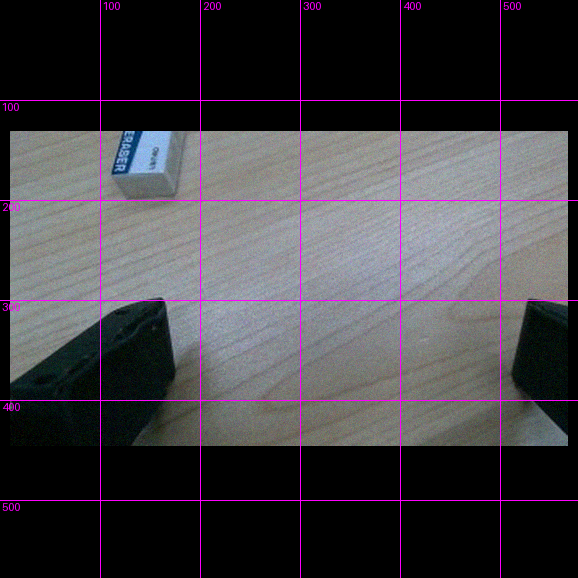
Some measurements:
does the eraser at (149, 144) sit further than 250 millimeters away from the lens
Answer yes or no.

No

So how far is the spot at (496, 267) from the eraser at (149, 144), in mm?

122 millimeters

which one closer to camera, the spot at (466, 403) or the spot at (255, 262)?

The spot at (466, 403)

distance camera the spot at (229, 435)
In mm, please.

90 millimeters

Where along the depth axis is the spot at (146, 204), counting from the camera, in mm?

125 millimeters

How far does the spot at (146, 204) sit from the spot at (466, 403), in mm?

119 millimeters

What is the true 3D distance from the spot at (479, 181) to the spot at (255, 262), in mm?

87 millimeters

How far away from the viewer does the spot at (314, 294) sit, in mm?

107 millimeters

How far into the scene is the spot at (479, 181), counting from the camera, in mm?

124 millimeters

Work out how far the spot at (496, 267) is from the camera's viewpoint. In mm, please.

108 millimeters

